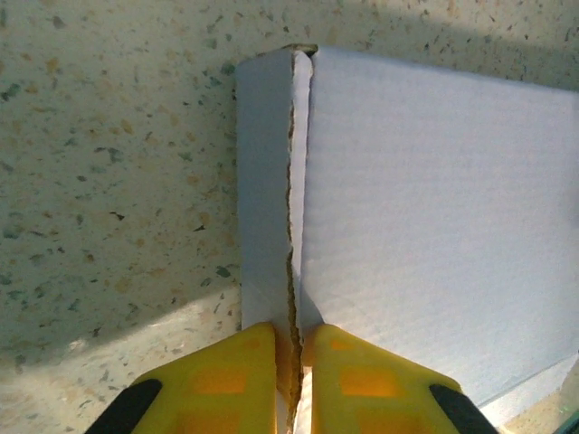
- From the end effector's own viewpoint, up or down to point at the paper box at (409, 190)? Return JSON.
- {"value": "up"}
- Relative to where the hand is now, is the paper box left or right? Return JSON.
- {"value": "right"}
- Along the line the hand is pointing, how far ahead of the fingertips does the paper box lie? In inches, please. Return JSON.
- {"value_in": 0.8}
